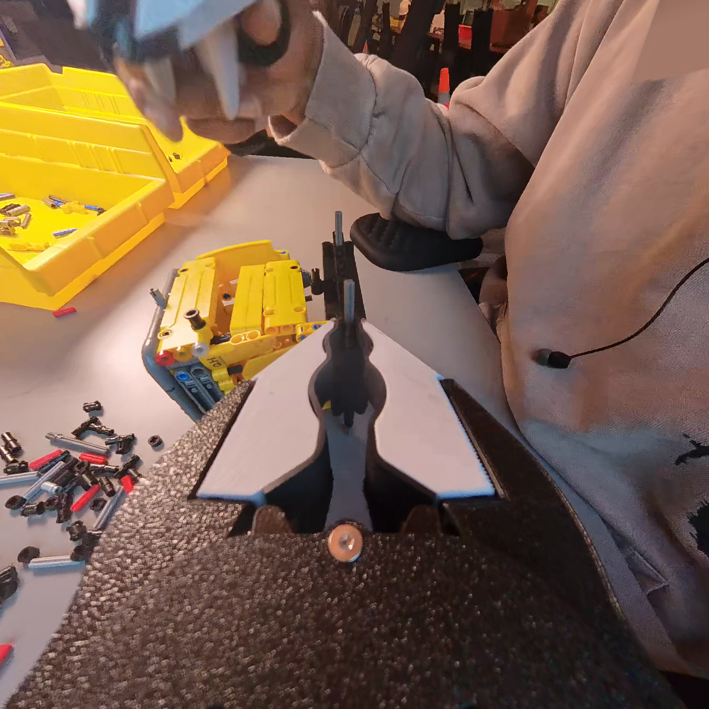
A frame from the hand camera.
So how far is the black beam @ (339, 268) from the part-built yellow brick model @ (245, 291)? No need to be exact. 0.06 m.
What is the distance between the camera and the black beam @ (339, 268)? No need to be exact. 0.18 m.
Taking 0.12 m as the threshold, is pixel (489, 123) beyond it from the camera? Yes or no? Yes.
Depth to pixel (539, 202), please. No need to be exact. 0.24 m.
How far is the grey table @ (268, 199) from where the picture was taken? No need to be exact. 0.47 m.
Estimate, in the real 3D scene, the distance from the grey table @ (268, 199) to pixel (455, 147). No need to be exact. 0.29 m.
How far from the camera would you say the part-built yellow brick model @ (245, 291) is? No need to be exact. 0.18 m.
